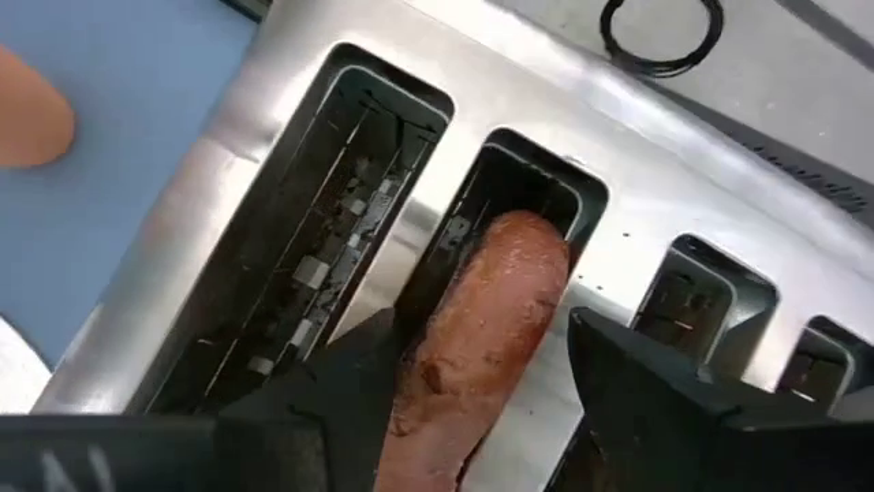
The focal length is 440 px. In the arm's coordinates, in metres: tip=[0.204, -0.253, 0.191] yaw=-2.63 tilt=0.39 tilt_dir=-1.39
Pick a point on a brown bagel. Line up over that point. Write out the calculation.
Brown bagel: pixel (492, 315)
Where the gripper would land: (481, 320)
Gap right in the image: about 0.002 m
Gap up in the image: about 0.002 m
Image right, in the arm's axes = (cos(yaw), sin(yaw)) = (cos(-2.63), sin(-2.63)) = (-0.872, -0.490)
Image up, in the arm's axes = (-sin(yaw), cos(yaw)) = (0.490, -0.872)
Move = gap right * image right + gap up * image up = 0.002 * (-0.872, -0.490) + 0.002 * (0.490, -0.872) = (-0.001, -0.003) m
New position = tip + move = (0.204, -0.253) + (-0.001, -0.003) = (0.203, -0.256) m
Distance to move = sqrt((-0.001)^2 + (-0.003)^2) = 0.003 m
Lined up before the move (within 0.02 m)? 0.003 < 0.02, so yes
